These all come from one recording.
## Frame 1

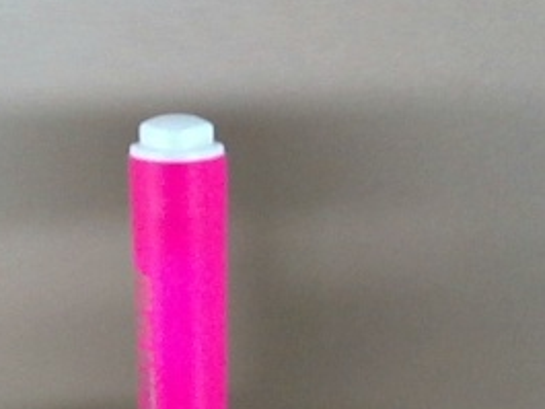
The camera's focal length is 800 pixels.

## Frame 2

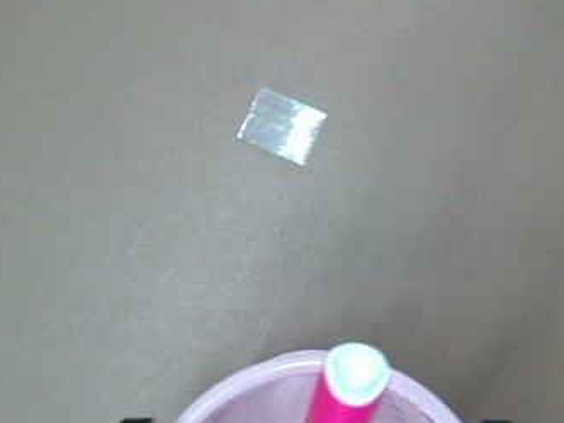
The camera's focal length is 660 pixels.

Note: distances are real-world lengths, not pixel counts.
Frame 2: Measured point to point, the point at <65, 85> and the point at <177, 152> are 5.1 centimeters apart.
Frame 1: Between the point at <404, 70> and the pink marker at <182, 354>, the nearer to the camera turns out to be the pink marker at <182, 354>.
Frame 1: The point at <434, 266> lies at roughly 21.3 centimeters from the camera.
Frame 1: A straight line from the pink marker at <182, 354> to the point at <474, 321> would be 11.3 centimeters long.
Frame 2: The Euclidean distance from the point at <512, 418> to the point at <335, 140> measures 12.5 centimeters.
